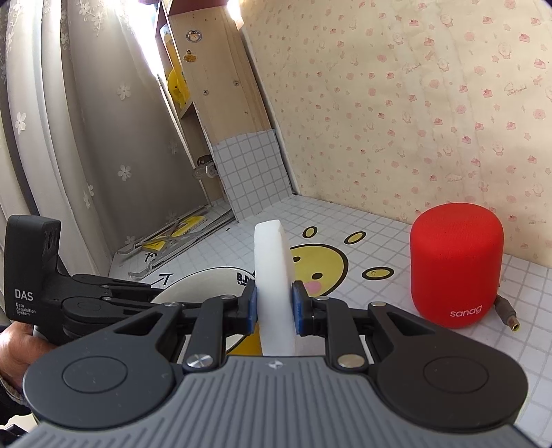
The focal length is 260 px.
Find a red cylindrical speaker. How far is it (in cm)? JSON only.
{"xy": [457, 241], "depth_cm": 13.7}
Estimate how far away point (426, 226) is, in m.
0.17
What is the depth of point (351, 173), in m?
0.38
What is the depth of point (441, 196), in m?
0.25
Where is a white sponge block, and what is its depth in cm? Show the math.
Pixel: (275, 273)
Opposite edges: (257, 288), (291, 287)
Apparent span = √((291 - 257)² + (288 - 287)²) = 34 px
Actual span ≈ 1.7 cm
Distance = focal length × actual span / apparent span = 260 × 1.7 / 34 = 13.0 cm
